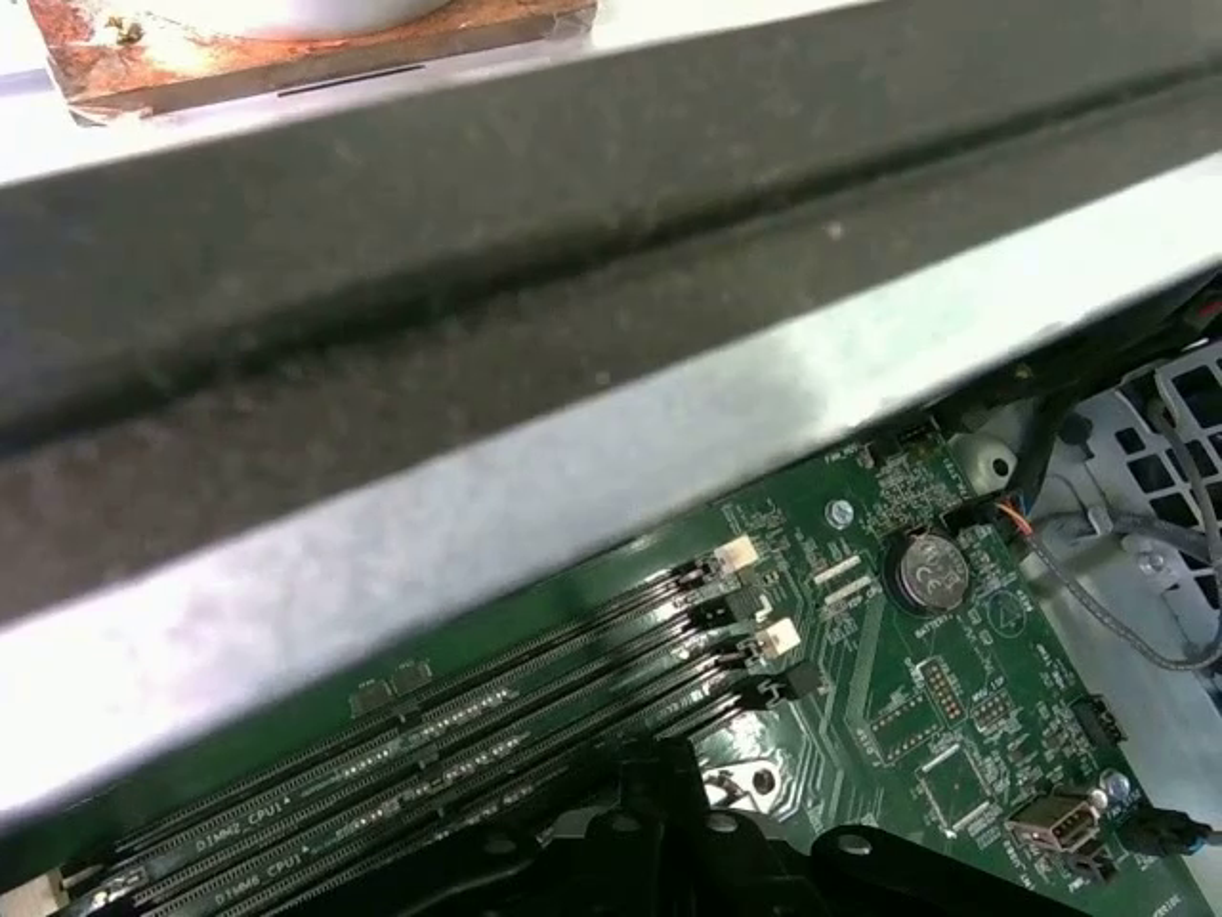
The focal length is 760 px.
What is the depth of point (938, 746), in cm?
18.8
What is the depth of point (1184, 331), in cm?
20.8
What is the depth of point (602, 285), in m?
0.029
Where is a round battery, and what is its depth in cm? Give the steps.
Location: (930, 566)
Edge pixels: (933, 533), (933, 612)
Apparent size = 612 - 533 = 79 px
True size ≈ 2.0 cm
Distance from the camera = focal length × true size / apparent size = 760 × 2.0 / 79 = 19.2 cm
